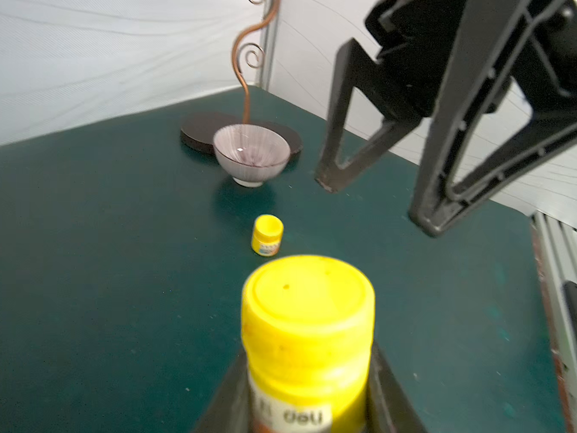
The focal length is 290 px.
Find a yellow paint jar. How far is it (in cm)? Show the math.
Position in the image: (307, 311)
Edge pixels: (247, 355), (370, 355)
Apparent size = 370 − 247 = 123 px
Actual size ≈ 3.0 cm
Distance from the camera = focal length × actual size ÷ apparent size = 290 × 3.0 ÷ 123 = 7.1 cm
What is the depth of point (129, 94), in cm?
50.6
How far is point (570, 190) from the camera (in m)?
0.56
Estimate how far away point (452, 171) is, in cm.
9.5
